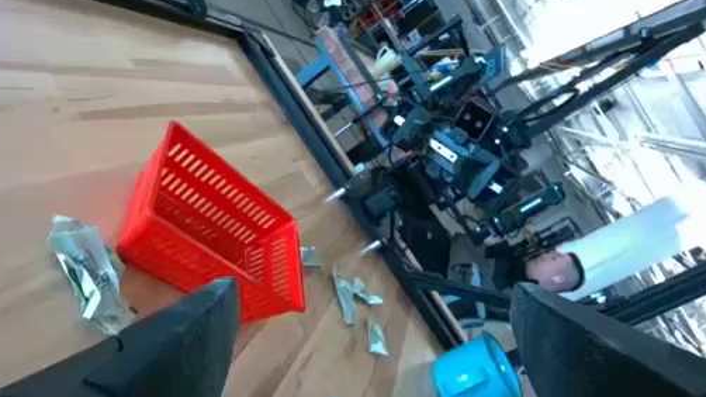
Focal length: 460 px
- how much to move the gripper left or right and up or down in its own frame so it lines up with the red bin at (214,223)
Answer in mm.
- Left 126 millimetres and down 83 millimetres.
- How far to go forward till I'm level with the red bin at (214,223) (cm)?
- Approximately 29.5 centimetres.
